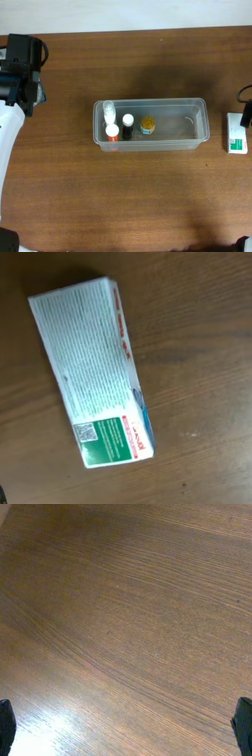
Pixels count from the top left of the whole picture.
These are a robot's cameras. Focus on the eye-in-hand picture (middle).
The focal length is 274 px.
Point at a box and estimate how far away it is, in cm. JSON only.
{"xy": [95, 372], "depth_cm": 17.3}
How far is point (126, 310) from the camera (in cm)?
19.2
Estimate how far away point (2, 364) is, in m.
0.205
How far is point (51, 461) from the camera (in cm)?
22.7
